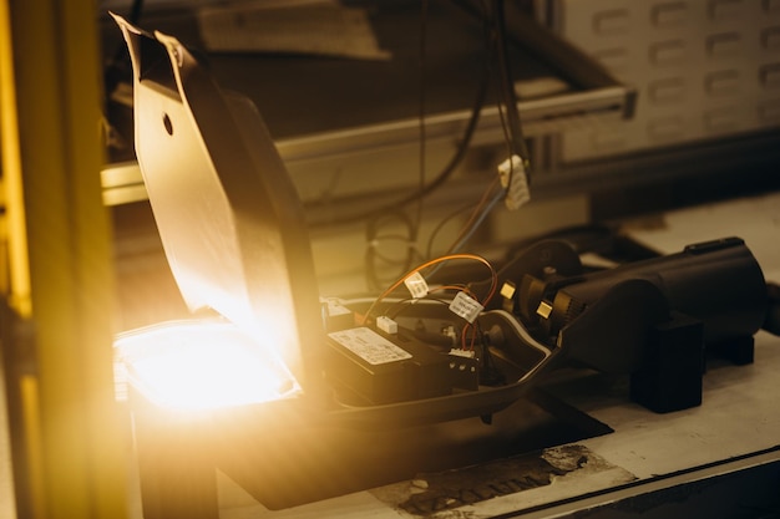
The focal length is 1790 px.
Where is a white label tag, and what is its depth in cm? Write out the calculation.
Position in the image: (369, 346)
Edges: (328, 334), (410, 357)
Size in the image = √((410 - 328)² + (357 - 334)²) = 85 px
True size ≈ 7.2 cm
Depth = focal length · true size / size in the image = 1790 · 7.2 / 85 = 151.6 cm
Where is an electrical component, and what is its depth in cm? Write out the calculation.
Position in the image: (393, 367)
Edges: (325, 361), (477, 376)
Size in the image = √((477 - 325)² + (376 - 361)²) = 153 px
True size ≈ 12.5 cm
Depth = focal length · true size / size in the image = 1790 · 12.5 / 153 = 146.2 cm
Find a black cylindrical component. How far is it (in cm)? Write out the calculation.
Position in the image: (695, 285)
Edges: (563, 288), (765, 293)
Size in the image = √((765 - 563)² + (293 - 288)²) = 202 px
True size ≈ 18.9 cm
Depth = focal length · true size / size in the image = 1790 · 18.9 / 202 = 167.5 cm
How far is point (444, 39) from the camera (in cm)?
235.8
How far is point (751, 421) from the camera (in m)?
1.584
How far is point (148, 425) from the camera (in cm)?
140.1
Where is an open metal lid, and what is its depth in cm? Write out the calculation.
Position in the image: (222, 201)
Edges: (117, 16), (304, 377)
Size in the image = √((304 - 117)² + (377 - 16)²) = 407 px
True size ≈ 31.0 cm
Depth = focal length · true size / size in the image = 1790 · 31.0 / 407 = 136.3 cm
